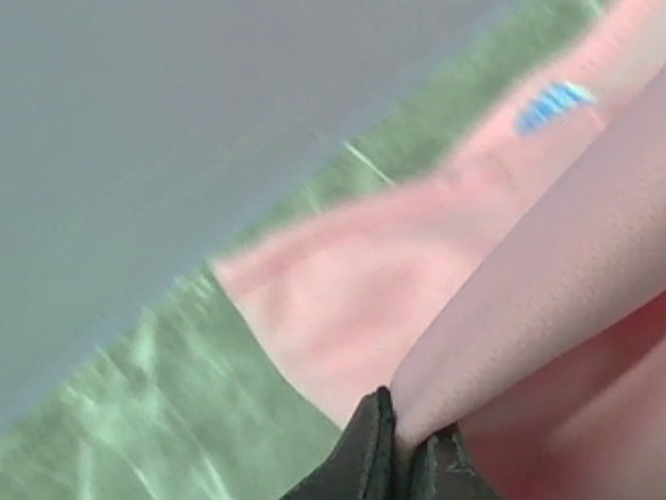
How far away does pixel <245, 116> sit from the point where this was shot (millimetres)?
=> 241
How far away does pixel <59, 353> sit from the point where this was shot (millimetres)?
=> 272
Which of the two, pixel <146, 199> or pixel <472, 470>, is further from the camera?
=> pixel <146, 199>
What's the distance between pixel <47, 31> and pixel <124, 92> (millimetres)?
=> 25
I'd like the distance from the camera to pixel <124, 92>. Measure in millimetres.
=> 219
